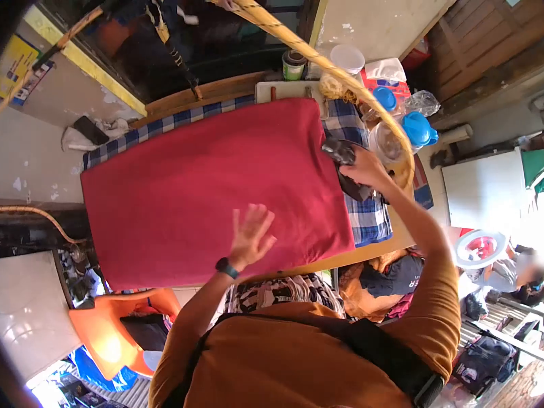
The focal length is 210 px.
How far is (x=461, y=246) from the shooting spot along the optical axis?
985 mm

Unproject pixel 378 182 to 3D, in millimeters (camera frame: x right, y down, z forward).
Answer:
(221, -45, 395)

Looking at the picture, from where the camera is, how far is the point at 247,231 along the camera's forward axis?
513 millimetres

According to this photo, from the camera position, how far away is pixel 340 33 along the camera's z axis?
14.42 inches

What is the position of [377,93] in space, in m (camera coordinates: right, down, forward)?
(0.284, -0.303, 0.462)

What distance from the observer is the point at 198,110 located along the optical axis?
1.900 ft

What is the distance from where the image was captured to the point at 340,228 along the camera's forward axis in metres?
0.558

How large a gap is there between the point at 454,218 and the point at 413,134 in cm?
146.9

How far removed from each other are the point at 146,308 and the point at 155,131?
0.819m

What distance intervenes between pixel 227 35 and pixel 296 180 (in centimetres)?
107.4

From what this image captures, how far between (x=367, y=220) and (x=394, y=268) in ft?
0.929

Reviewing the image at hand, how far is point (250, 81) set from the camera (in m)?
0.582

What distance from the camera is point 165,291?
0.877 m

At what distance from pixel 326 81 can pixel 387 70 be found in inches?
8.16

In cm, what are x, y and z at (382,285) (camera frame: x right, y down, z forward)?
(40.2, 30.8, 65.9)

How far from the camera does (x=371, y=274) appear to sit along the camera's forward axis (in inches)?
27.22

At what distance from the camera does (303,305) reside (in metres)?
0.343

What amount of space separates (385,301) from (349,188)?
1.840ft
